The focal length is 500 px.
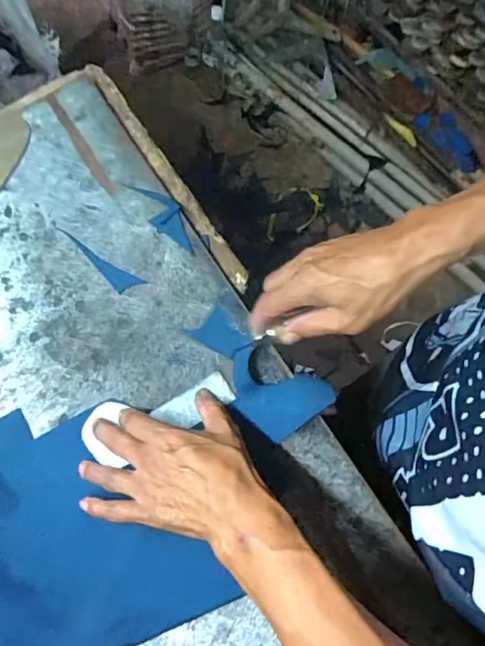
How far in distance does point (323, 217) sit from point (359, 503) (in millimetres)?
1308

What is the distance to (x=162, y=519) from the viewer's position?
364mm

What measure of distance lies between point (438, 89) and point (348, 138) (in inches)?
11.39

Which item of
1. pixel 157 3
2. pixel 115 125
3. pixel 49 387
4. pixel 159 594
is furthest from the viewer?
pixel 157 3

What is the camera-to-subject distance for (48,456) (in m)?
0.43

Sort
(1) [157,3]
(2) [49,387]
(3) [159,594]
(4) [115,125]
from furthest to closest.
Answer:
(1) [157,3]
(4) [115,125]
(2) [49,387]
(3) [159,594]

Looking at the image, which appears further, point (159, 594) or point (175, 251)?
point (175, 251)

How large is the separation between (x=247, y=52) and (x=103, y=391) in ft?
5.17

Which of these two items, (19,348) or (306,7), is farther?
(306,7)

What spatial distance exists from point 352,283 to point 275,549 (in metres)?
0.19

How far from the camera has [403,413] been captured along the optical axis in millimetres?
485

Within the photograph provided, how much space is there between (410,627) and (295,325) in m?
0.26

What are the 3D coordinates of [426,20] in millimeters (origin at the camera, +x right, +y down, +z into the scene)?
(532, -873, 1475)

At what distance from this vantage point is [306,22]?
166.4cm

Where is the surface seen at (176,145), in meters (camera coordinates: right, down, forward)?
(-0.212, -0.572, 1.632)

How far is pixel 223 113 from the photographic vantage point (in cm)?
168.8

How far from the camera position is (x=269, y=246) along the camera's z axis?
159.8 cm

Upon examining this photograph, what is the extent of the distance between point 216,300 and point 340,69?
1.50 metres

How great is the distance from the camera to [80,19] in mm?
1873

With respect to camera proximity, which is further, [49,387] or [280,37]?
[280,37]

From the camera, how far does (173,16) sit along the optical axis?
1.61 m

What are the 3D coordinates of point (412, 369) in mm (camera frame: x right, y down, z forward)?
(185, 51, 535)

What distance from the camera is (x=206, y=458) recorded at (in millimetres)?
360
